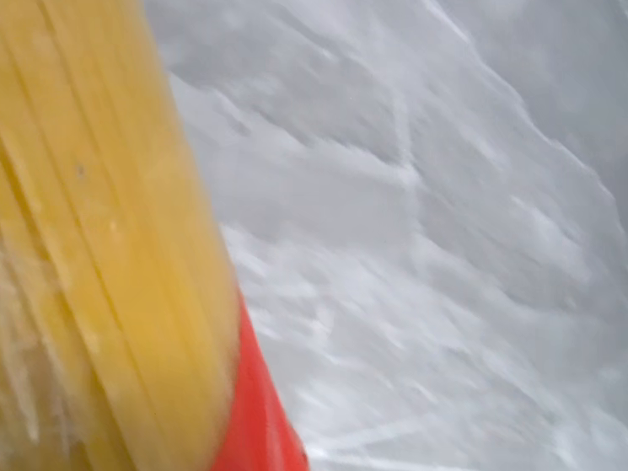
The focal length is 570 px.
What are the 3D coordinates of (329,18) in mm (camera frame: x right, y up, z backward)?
(1, 53, -165)

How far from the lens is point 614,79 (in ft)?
0.831

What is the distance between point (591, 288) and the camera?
21.9 centimetres

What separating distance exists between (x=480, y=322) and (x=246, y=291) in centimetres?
8.0

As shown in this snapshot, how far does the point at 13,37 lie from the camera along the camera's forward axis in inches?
2.89

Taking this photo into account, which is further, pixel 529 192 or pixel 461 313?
pixel 529 192

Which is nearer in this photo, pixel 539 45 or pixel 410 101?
pixel 410 101

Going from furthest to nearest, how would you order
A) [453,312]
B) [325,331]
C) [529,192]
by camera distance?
[529,192], [453,312], [325,331]

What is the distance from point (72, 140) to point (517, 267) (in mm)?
153

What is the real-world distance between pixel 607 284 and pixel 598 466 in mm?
57

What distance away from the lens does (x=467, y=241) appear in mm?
183

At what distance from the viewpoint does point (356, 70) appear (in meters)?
0.167

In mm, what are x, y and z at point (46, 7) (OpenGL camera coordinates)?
(-39, 31, -78)

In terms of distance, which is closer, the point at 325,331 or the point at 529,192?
the point at 325,331

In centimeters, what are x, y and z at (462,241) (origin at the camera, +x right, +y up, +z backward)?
(3.9, -0.3, -18.2)

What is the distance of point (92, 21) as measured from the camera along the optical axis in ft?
0.277

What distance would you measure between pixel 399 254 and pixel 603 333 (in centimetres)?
9.2

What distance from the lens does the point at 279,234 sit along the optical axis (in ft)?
0.458

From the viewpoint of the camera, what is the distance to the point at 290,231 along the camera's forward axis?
0.142 meters

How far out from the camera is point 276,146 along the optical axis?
14.4cm

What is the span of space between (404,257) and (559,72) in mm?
103

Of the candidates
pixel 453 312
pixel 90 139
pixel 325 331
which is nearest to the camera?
pixel 90 139
